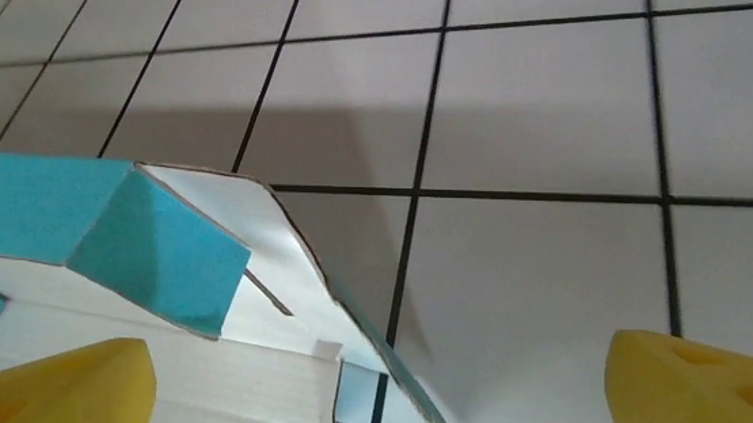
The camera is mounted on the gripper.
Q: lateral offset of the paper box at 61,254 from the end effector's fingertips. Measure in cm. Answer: left: 5.9
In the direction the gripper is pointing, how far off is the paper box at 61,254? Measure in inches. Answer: 0.6
